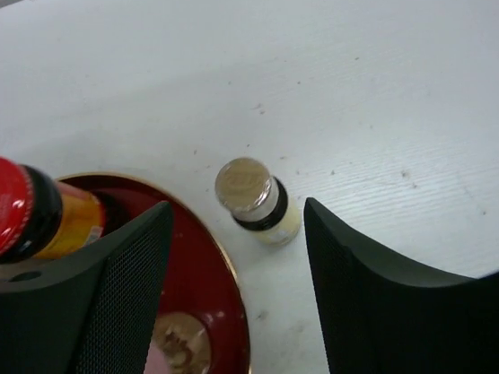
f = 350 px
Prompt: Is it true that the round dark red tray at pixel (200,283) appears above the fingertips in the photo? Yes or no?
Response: no

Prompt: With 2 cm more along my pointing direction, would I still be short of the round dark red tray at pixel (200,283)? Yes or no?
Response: yes

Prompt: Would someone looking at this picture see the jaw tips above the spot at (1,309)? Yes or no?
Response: yes

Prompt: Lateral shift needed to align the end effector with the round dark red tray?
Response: left 3.7 cm

